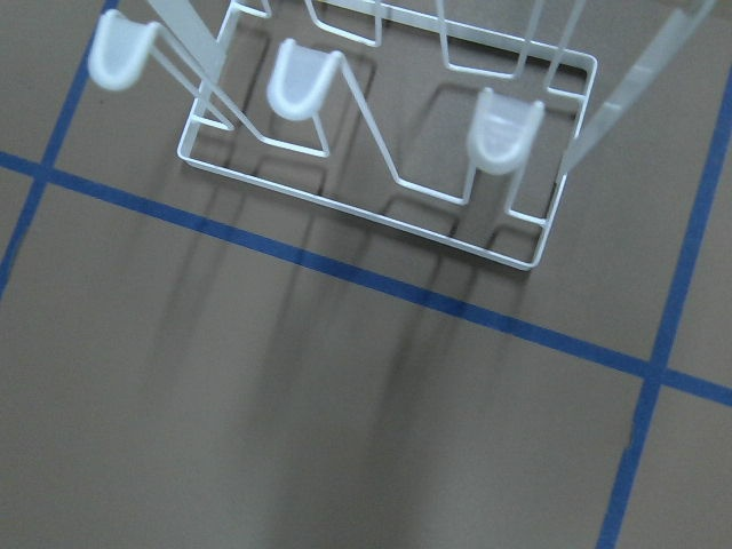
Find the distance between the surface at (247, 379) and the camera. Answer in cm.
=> 32.2
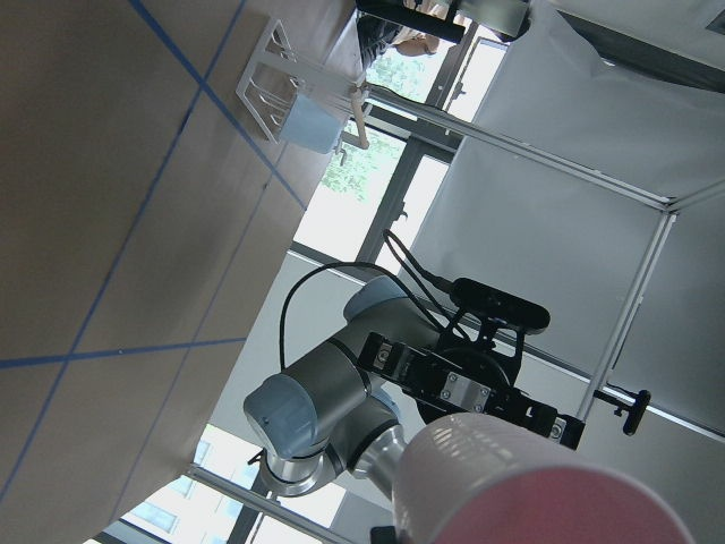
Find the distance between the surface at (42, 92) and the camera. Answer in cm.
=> 45.8
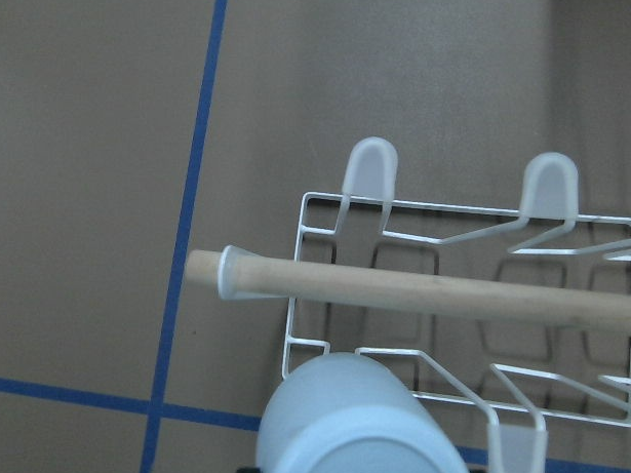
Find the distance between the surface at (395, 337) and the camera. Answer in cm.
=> 32.9
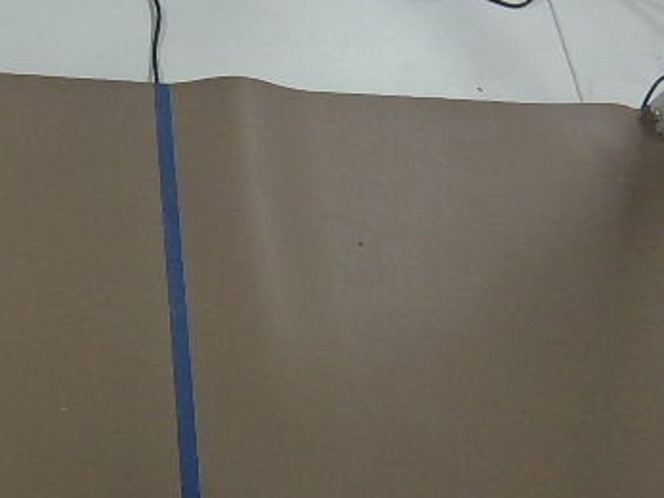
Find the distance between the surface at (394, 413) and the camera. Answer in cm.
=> 51.7
